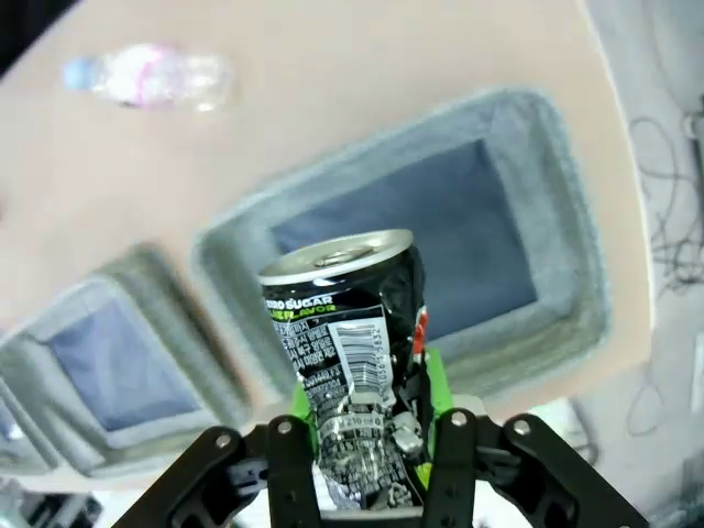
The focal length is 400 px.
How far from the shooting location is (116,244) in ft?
1.23

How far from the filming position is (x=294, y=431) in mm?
105

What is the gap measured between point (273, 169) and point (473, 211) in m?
0.18

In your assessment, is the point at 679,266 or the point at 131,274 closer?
the point at 131,274

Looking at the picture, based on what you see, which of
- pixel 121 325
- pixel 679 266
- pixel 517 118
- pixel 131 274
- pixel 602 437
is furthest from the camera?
pixel 602 437

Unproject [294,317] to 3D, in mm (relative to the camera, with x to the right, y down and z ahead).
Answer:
(-16, 11, 112)

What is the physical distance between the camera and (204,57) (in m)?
0.28

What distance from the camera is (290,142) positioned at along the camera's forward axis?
1.078ft

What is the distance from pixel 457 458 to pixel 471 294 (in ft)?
0.92

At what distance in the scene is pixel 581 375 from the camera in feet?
1.26

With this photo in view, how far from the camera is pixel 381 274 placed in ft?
0.35

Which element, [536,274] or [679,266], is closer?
[536,274]

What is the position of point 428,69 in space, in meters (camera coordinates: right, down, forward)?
(0.065, -0.171, 0.299)

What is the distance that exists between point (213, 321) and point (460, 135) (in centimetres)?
29.2

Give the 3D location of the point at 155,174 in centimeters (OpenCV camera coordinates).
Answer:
(-18.6, -9.7, 34.5)

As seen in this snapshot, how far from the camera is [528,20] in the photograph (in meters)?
0.28

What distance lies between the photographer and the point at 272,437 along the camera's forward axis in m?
0.10

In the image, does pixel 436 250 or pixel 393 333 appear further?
pixel 436 250

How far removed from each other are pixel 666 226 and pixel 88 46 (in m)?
1.64

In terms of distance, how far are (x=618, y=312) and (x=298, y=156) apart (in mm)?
356

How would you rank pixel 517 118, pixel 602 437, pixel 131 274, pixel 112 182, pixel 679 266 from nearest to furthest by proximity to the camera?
pixel 517 118, pixel 131 274, pixel 112 182, pixel 679 266, pixel 602 437

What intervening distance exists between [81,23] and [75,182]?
17.6 centimetres

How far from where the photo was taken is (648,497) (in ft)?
5.04
